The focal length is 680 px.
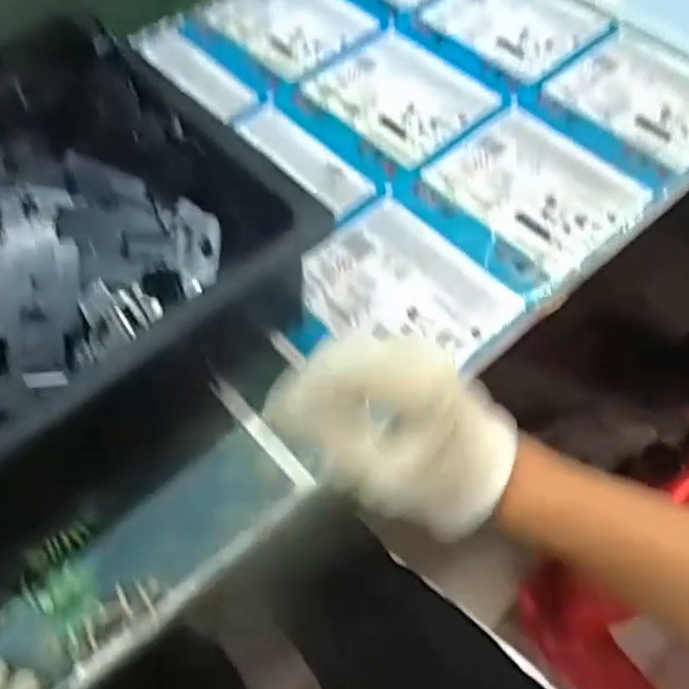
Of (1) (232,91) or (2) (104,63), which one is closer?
(2) (104,63)

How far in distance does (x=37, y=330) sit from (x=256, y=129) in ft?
0.899

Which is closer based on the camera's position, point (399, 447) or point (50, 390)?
point (399, 447)

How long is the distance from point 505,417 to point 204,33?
49.0cm

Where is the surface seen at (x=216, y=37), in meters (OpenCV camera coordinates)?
(-0.119, -0.285, 0.633)

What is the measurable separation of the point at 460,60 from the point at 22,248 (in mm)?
407

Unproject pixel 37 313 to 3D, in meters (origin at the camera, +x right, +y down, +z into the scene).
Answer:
(-0.167, -0.017, 0.370)

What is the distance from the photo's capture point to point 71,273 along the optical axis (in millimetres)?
383

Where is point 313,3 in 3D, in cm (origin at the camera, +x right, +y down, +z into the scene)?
(-3.0, -32.4, 64.8)

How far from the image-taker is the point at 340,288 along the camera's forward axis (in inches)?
18.66

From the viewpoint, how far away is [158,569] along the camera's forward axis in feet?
1.252

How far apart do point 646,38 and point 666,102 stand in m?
0.094

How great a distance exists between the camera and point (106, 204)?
406 millimetres

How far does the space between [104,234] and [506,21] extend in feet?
1.398

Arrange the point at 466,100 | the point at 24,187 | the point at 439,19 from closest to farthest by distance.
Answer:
1. the point at 24,187
2. the point at 466,100
3. the point at 439,19

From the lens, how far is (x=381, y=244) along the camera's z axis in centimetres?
49.1

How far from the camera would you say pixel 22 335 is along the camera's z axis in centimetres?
36.3

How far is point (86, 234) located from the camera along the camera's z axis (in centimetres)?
39.1

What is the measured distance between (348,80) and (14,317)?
35.8cm

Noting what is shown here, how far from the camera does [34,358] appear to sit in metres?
0.361

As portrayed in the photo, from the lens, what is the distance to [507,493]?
0.327 meters

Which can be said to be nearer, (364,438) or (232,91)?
(364,438)

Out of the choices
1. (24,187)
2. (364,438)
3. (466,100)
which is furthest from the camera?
(466,100)
